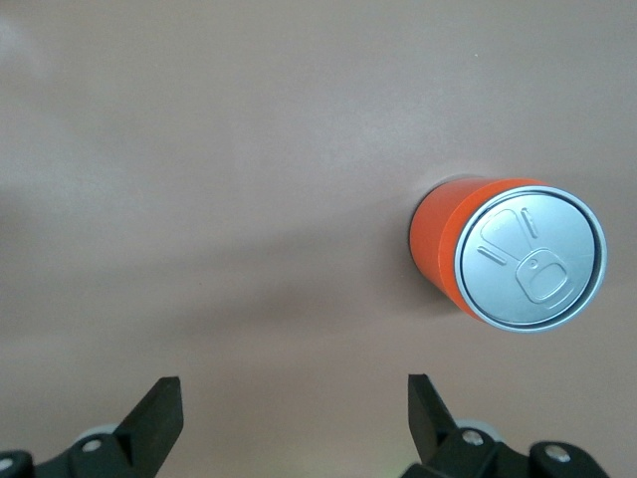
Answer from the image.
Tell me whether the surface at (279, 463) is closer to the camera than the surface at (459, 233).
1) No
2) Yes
1
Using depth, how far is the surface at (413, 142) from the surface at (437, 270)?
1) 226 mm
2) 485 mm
1
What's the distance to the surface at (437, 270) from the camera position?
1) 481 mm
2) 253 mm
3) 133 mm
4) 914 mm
1
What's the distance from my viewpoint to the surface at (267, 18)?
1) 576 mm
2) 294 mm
1
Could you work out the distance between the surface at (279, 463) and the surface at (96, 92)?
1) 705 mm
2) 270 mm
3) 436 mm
1
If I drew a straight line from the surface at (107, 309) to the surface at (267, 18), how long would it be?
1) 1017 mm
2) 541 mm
2
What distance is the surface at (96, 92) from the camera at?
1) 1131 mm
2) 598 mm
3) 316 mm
2
